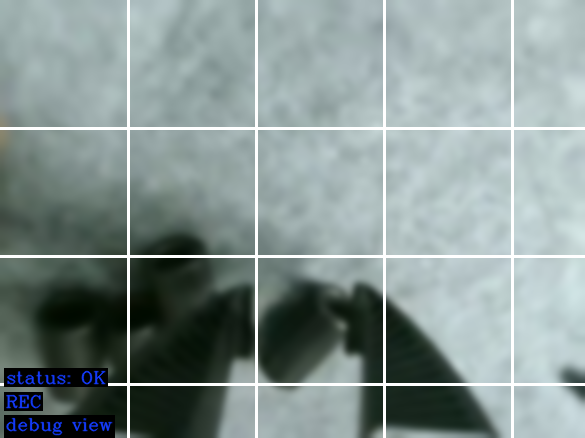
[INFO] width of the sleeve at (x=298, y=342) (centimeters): 2.4
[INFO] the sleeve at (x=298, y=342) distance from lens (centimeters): 15.0
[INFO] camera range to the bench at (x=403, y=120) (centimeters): 11.7
